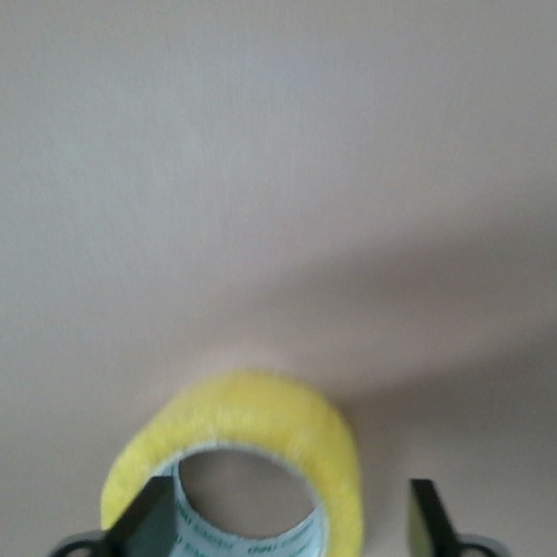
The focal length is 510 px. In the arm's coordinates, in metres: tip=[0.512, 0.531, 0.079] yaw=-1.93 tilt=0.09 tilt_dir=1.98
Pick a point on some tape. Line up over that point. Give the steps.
Tape: at (286, 418)
Where the gripper would land: (302, 473)
Offset right in the picture ~ -0.007 m
Offset up in the picture ~ 0.018 m
Picture right, in the arm's axes = (cos(yaw), sin(yaw)) = (cos(-1.93), sin(-1.93)) = (-0.352, -0.936)
Picture up, in the arm's axes = (-sin(yaw), cos(yaw)) = (0.936, -0.352)
Move = offset right * picture right + offset up * picture up = -0.007 * (-0.352, -0.936) + 0.018 * (0.936, -0.352) = (0.019, 0.000) m
New position = tip + move = (0.512, 0.531) + (0.019, 0.000) = (0.531, 0.531) m
Distance to move = sqrt(0.019**2 + 0.000**2) = 0.019 m
Lined up already (within 0.02 m)? 0.019 < 0.02, so yes
